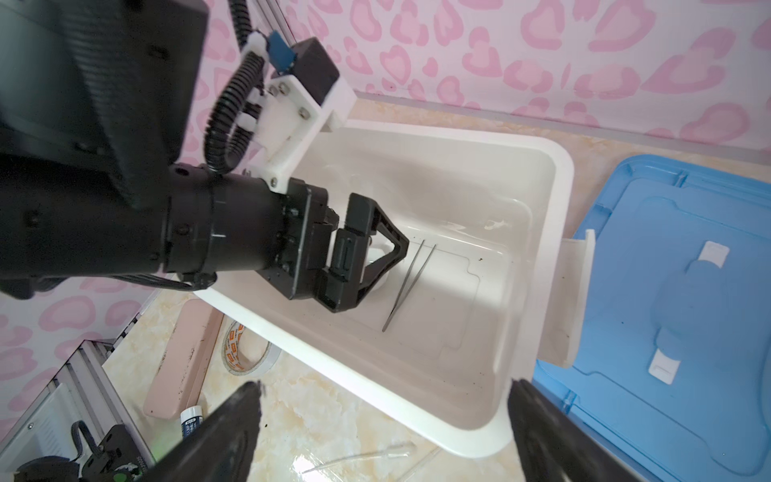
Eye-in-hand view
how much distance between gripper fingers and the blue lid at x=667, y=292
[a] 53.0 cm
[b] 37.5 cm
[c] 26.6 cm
[b] 37.5 cm
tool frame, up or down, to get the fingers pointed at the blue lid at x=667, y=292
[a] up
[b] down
[b] down
